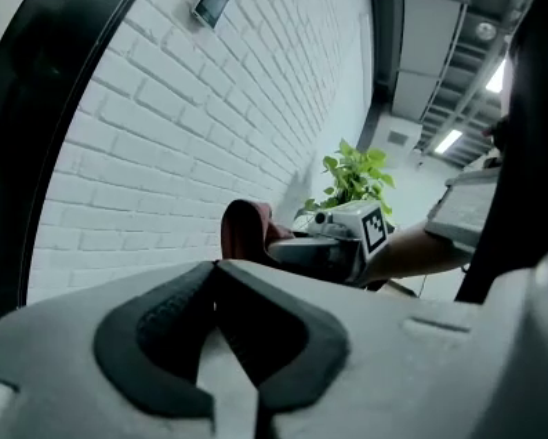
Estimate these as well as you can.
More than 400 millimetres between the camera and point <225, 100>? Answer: Yes.
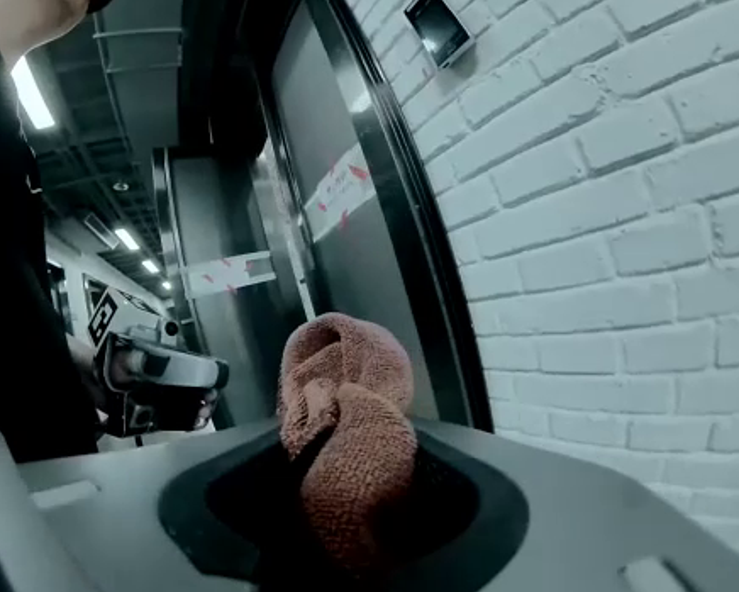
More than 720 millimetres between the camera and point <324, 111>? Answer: Yes.
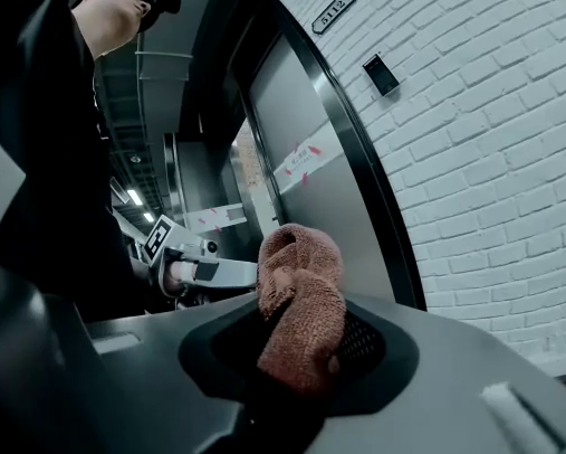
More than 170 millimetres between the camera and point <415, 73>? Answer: Yes.
